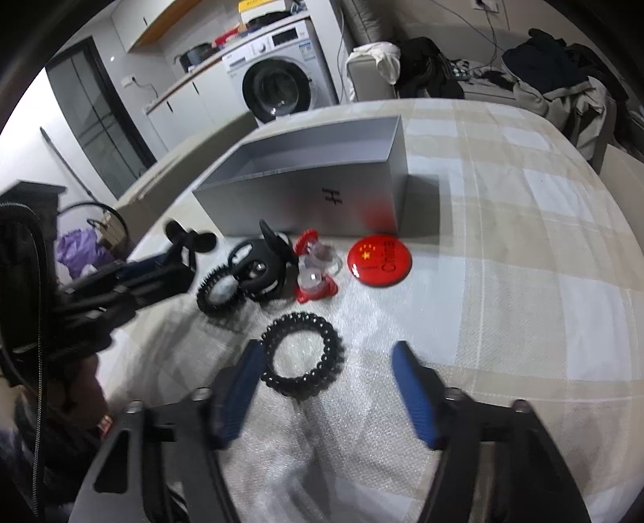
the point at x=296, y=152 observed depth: 0.242 meters
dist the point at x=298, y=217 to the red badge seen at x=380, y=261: 0.074 meters
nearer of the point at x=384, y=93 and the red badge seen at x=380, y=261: The red badge seen at x=380, y=261
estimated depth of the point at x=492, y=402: 0.093 meters
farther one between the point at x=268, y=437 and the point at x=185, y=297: The point at x=185, y=297
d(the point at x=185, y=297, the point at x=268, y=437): 0.153 meters
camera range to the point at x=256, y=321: 0.165 meters
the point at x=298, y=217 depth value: 0.189 meters
